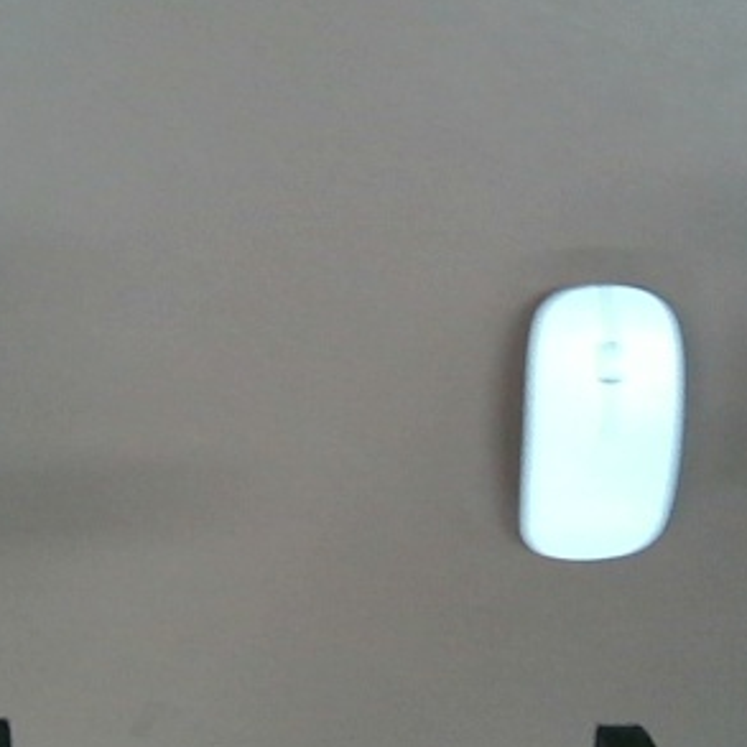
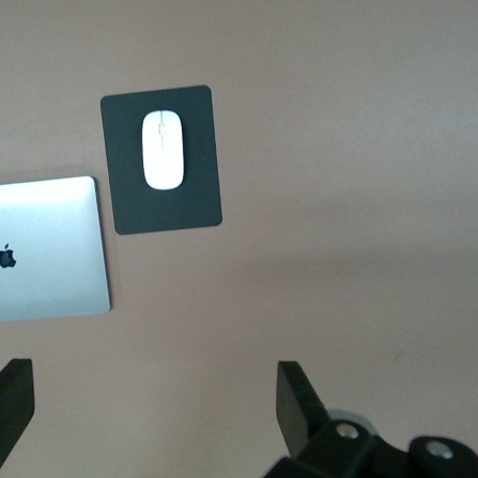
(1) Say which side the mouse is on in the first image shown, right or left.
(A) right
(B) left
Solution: A
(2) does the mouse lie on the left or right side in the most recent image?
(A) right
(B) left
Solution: B
